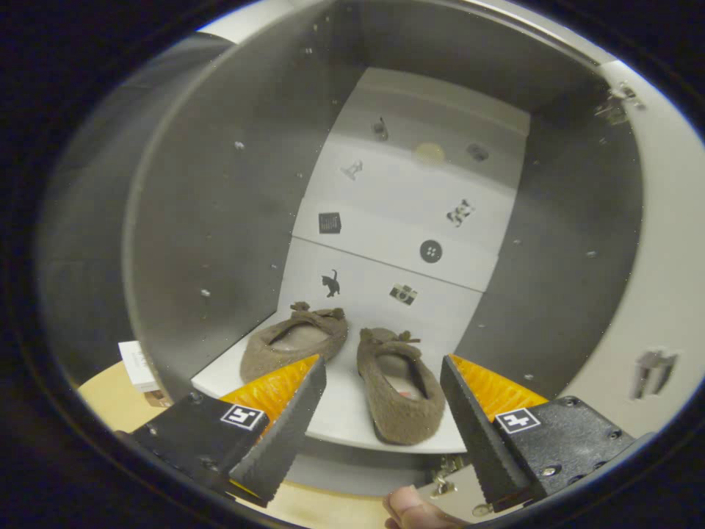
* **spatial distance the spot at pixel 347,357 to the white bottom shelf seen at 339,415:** 13 cm.
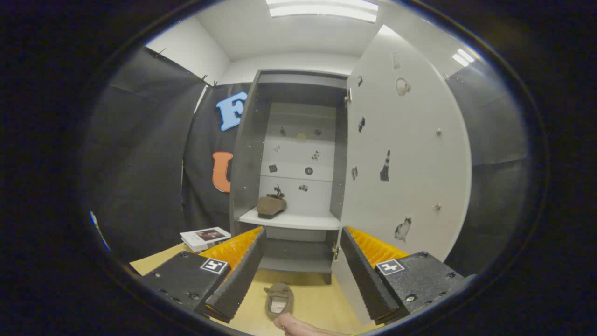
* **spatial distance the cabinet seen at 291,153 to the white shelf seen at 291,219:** 36 cm.
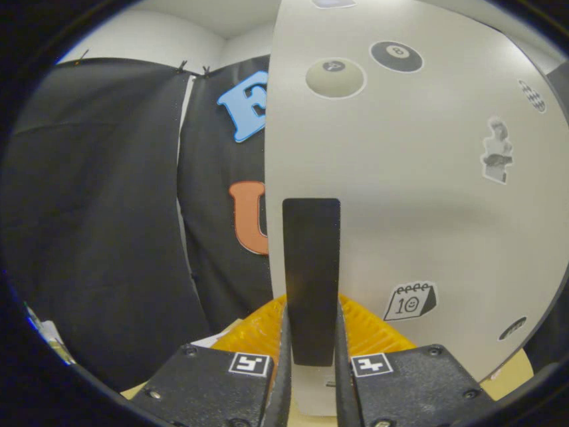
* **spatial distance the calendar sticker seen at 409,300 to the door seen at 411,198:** 9 cm.
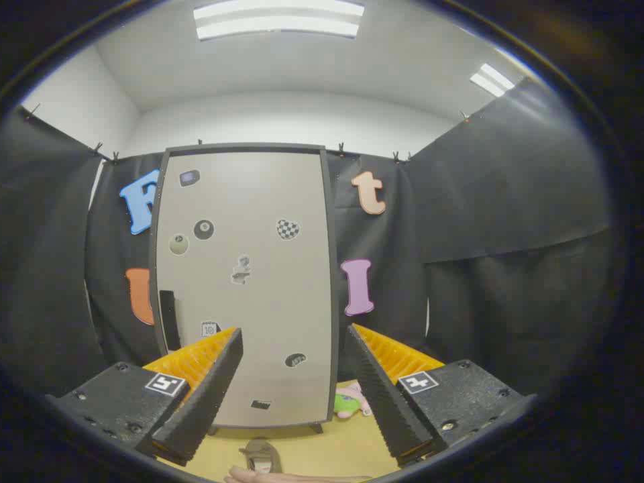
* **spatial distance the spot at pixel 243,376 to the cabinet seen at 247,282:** 24 cm.
